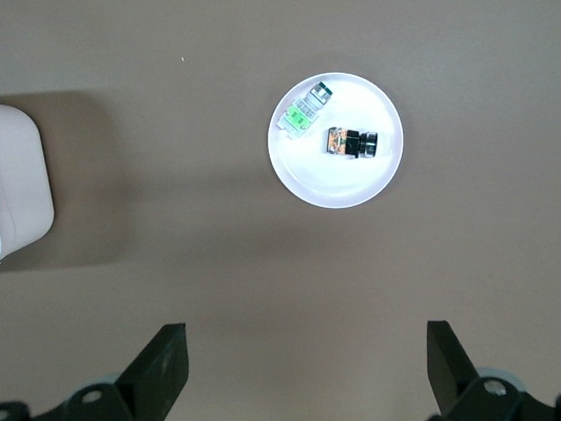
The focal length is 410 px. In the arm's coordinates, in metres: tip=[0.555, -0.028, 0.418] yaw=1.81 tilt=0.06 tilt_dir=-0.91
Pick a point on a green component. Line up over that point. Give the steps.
Green component: at (296, 118)
Spot straight below the gripper: (338, 181)
Error right in the image ≈ -0.053 m
Error up in the image ≈ 0.089 m
Image right, in the arm's axes = (cos(yaw), sin(yaw)) = (cos(1.81), sin(1.81)) = (-0.237, 0.972)
Image up, in the arm's axes = (-sin(yaw), cos(yaw)) = (-0.972, -0.237)
Move = error right × image right + error up × image up = -0.053 × (-0.237, 0.972) + 0.089 × (-0.972, -0.237) = (-0.074, -0.073) m
New position = tip + move = (0.555, -0.028) + (-0.074, -0.073) = (0.481, -0.101) m
Length of the move = √((-0.074)² + (-0.073)²) = 0.104 m
Lined up before the move (within 0.02 m)? 0.104 ≥ 0.02, so no
